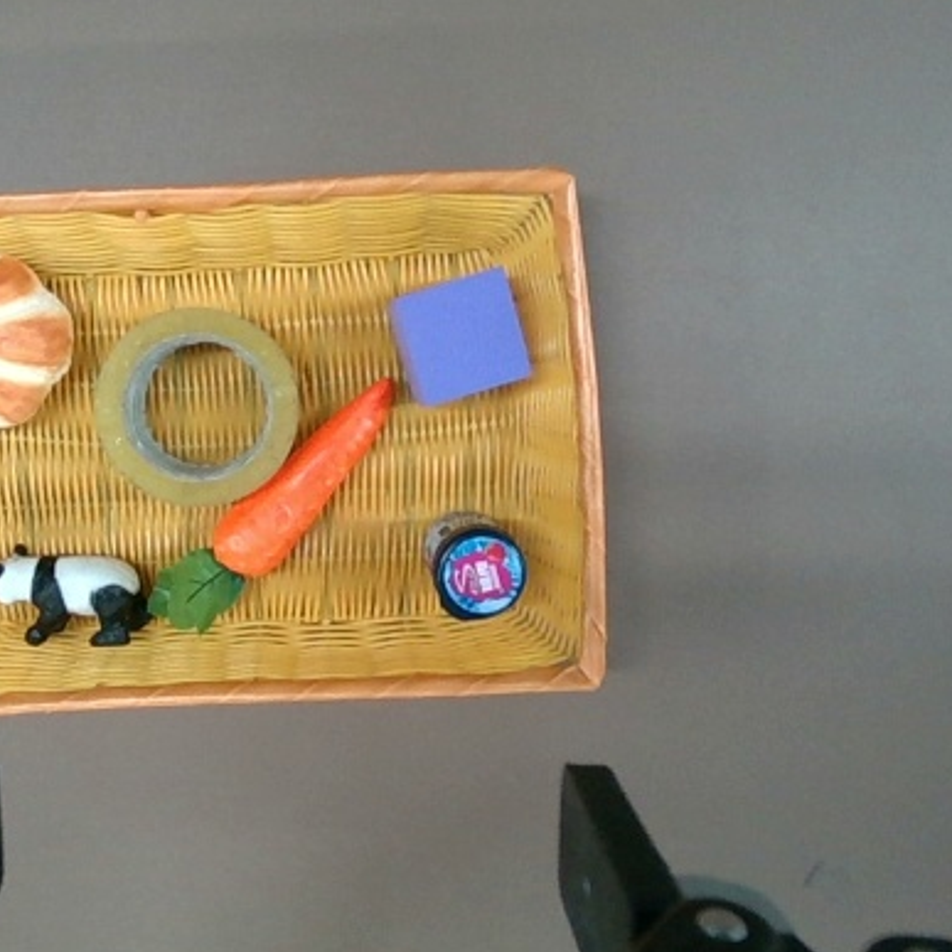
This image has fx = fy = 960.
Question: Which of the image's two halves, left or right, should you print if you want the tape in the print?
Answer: left

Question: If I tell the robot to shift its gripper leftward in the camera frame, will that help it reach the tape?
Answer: yes

